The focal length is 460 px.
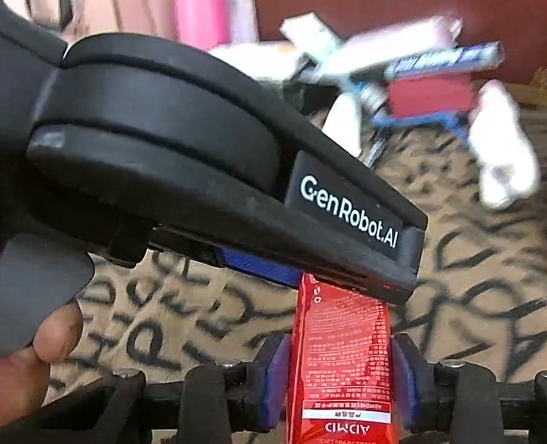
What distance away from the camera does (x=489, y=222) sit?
265 mm

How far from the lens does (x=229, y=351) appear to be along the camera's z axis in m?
0.221

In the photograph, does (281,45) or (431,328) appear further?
(281,45)

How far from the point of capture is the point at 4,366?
92mm

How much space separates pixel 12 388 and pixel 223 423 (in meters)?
0.055

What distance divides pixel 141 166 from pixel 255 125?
16 mm

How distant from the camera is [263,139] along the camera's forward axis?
62mm

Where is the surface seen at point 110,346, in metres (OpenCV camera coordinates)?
(-0.090, 0.066, 0.237)

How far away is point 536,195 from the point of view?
27.6cm

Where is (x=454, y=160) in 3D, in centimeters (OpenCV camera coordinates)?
(13.6, -4.7, 33.3)

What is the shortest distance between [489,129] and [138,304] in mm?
243

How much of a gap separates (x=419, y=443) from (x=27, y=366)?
127mm

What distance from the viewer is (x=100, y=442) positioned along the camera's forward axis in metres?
0.064

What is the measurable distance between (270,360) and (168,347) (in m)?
0.136

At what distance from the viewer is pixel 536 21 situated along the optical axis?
355mm

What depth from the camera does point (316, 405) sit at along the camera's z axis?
10.9 centimetres

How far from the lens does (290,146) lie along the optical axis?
0.065m

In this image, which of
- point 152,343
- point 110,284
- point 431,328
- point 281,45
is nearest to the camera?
point 431,328

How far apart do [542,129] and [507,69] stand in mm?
84

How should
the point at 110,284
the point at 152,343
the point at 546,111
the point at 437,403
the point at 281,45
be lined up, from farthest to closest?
the point at 281,45, the point at 546,111, the point at 110,284, the point at 152,343, the point at 437,403

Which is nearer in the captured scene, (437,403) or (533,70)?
(437,403)

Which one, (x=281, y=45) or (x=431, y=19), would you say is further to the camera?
(x=281, y=45)

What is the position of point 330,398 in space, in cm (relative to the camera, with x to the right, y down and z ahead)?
(1.3, 4.4, 11.0)
